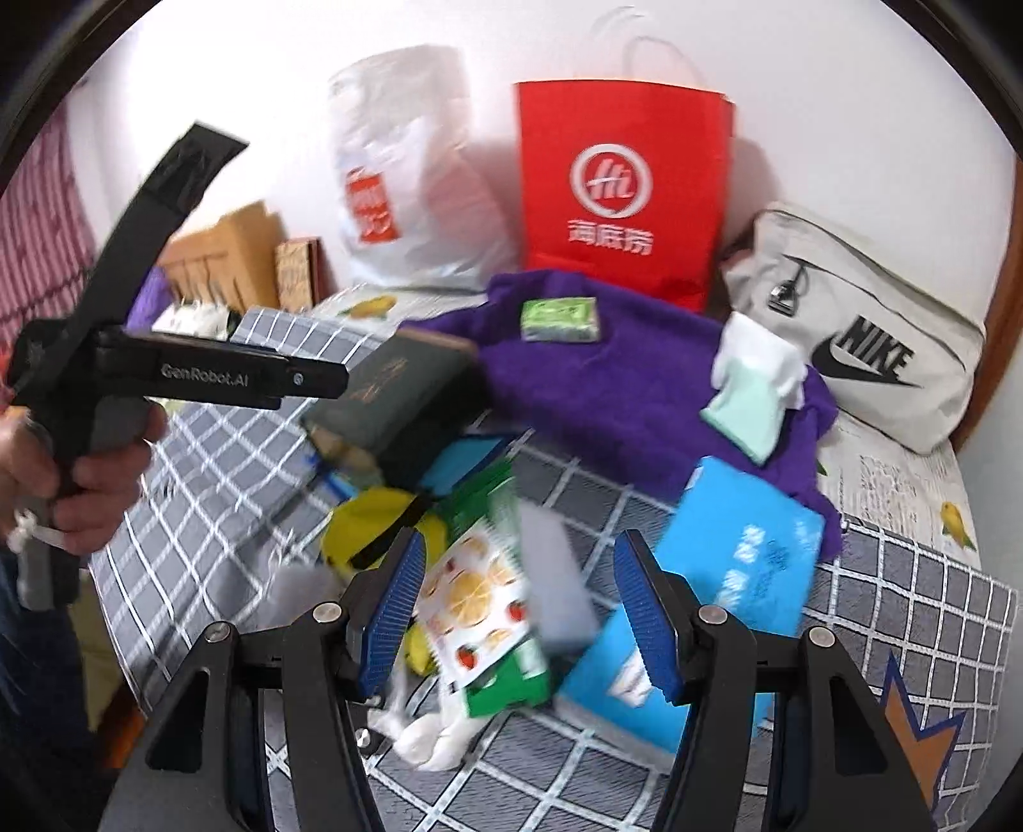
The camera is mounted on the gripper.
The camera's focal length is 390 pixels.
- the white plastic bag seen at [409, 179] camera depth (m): 0.35
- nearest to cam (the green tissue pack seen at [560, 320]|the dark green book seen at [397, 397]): dark green book
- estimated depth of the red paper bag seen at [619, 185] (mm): 340
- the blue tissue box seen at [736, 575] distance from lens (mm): 154
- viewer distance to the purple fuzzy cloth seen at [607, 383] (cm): 34
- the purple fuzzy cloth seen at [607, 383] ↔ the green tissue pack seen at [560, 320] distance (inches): 3
